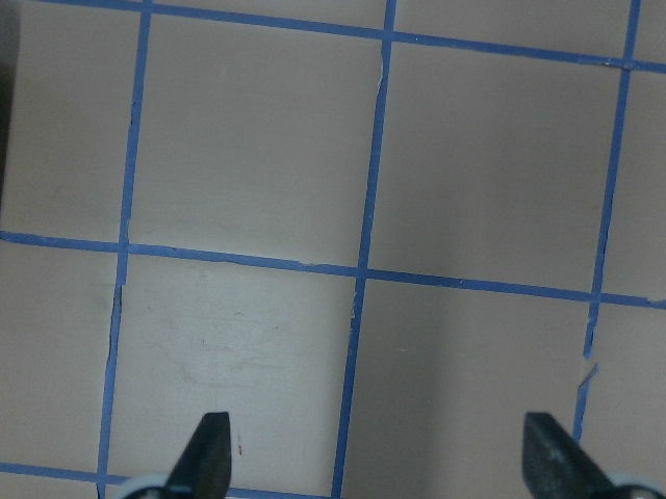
distance camera pixel 257,368
Report lengths in m. Return JSON.
=> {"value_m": 0.492}
How far away from the viewer does pixel 389,203 sit? Report lengths in m. Return JSON.
=> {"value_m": 0.480}
How far is pixel 59,264 from where the picture was taken? Report lengths in m. Return JSON.
=> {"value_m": 0.481}
How far does pixel 566,321 lie from the point of view of this shot? Report lengths in m. Return JSON.
=> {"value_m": 0.494}
Estimate the distance from the camera to pixel 95,341. Report lengths in m. Return JSON.
=> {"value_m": 0.489}
how far away is pixel 539,361 from the camera in this shot
Report lengths in m. Return JSON.
=> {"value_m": 0.499}
Checking: how far is pixel 212,382 from my camera right now? Report lengths in m. Return JSON.
=> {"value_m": 0.493}
